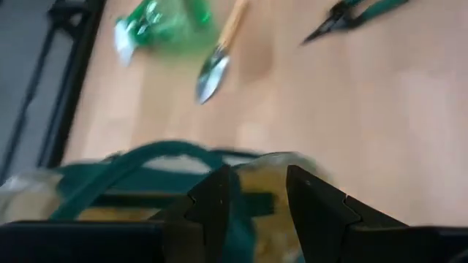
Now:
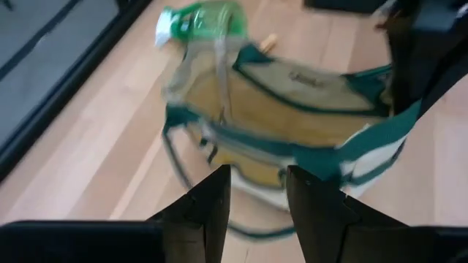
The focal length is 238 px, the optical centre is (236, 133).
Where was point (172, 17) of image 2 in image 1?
[128, 26]
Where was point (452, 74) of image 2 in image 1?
moved
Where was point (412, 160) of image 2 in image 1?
[455, 63]
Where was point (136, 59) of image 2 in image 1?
[110, 86]
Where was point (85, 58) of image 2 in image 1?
[58, 108]
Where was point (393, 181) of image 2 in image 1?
[442, 96]
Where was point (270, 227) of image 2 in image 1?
hidden
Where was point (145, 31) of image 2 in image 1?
[107, 54]
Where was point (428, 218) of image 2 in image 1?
out of view
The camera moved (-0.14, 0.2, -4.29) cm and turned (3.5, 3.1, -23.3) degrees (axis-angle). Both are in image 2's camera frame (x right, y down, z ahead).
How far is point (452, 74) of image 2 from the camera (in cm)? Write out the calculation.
In image 1: it moved, so can't triangulate
Estimated depth ≈ 15.9 cm
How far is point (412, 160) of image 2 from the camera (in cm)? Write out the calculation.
In image 1: (455, 63)
Lens distortion: small
Without the rotation = (455, 63) rotated by (-3.5, -3.1, 23.3) degrees = (438, 165)
Disparity in x = 438 − 412 = 26 px
Pixels from centre = 438 − 236 = 202 px
Depth = (focal length × move right − pixels from centre × move ahead) / disparity = (238 × (-0.14) − 202 × (-4.29)) / 26 = (-33.32 − (-866.58)) / 26 = 833.26 / 26 = 32.0 cm
